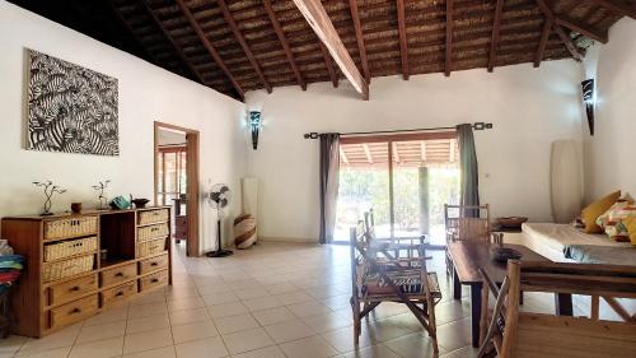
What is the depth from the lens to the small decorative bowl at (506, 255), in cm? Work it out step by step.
Edges: (491, 255), (521, 255)
Physical span across the view ≈ 23.0 cm
Span in the image = 521 − 491 = 30 px
Focal length ≈ 330 px
Depth = focal length × physical span ÷ span in the image = 330 × 23.0 ÷ 30 = 253.0 cm
